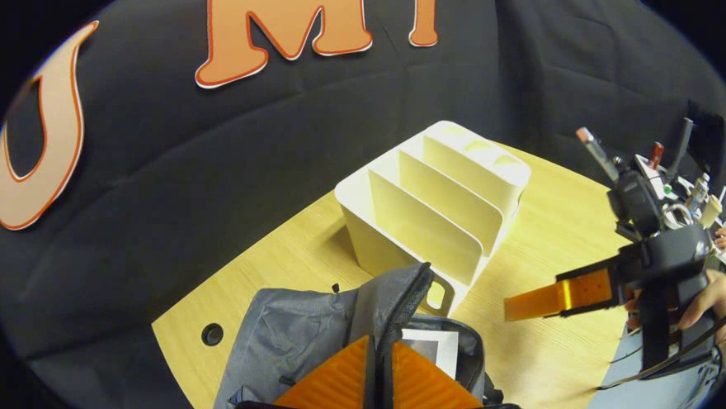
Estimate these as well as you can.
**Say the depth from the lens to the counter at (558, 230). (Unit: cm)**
Approx. 49.8 centimetres

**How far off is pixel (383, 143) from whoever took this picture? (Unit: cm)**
Approx. 75.6 centimetres

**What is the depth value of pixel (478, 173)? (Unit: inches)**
Approx. 19.6 inches

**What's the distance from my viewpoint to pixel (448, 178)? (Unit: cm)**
Approx. 45.7 centimetres

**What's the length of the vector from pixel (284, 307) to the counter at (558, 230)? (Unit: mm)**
Approx. 624 millimetres

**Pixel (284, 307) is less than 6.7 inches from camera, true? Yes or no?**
No

